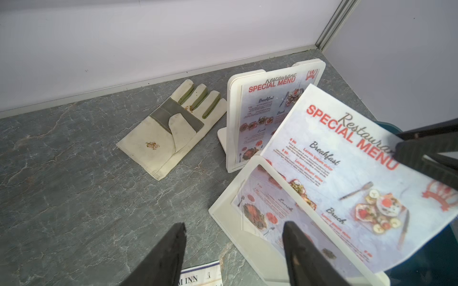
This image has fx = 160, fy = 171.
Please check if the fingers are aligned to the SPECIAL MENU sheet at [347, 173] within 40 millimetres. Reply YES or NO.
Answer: NO.
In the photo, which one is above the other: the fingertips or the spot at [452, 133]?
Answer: The spot at [452, 133].
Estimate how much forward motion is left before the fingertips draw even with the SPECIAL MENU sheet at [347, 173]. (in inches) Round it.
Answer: 2 inches.
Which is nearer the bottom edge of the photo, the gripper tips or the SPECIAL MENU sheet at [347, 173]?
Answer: The gripper tips.
